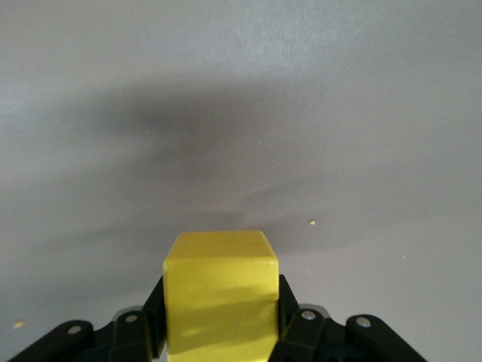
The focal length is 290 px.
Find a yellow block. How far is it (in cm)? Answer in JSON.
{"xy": [221, 277], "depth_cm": 12.7}
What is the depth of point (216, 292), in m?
0.13
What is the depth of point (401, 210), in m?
0.21
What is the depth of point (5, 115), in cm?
18.1
